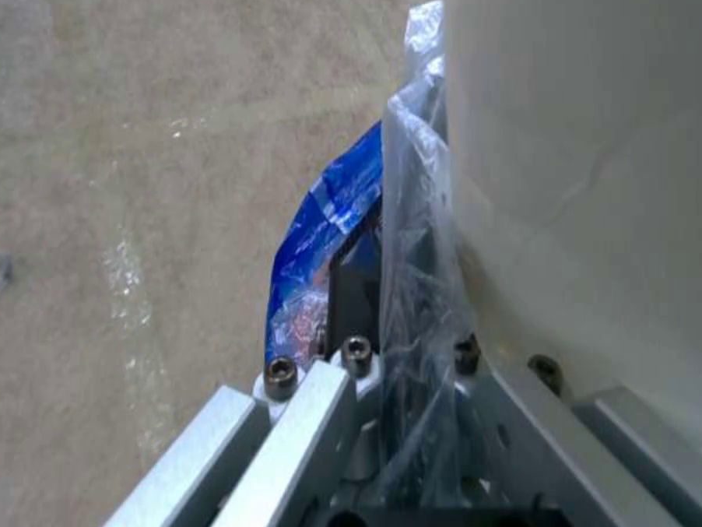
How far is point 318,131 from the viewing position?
713mm

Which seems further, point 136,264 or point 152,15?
point 152,15

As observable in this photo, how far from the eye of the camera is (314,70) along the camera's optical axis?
0.785 m

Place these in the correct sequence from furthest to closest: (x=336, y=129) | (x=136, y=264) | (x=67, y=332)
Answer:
(x=336, y=129) → (x=136, y=264) → (x=67, y=332)

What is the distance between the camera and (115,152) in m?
0.576

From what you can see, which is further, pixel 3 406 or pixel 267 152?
pixel 267 152

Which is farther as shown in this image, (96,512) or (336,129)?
(336,129)

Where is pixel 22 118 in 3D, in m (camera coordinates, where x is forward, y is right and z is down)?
(0.558, -0.485, -0.160)

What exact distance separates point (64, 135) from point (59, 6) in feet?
0.814

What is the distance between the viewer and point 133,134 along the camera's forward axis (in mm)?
598

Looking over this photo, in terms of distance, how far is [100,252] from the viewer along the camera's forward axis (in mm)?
502

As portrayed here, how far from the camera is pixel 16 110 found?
22.07 inches

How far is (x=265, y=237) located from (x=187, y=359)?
6.97 inches

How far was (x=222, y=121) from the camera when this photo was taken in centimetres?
66.0

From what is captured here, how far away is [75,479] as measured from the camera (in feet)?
1.292

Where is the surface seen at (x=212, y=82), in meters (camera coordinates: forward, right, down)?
(0.694, -0.251, -0.248)

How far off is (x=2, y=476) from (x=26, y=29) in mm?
556

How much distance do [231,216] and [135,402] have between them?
0.236m

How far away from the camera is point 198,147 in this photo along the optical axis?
0.622 m

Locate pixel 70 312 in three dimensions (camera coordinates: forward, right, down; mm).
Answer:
(461, -340, 45)

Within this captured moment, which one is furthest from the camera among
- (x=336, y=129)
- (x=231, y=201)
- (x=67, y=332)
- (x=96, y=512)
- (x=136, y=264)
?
(x=336, y=129)

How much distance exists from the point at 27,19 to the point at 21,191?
293 millimetres
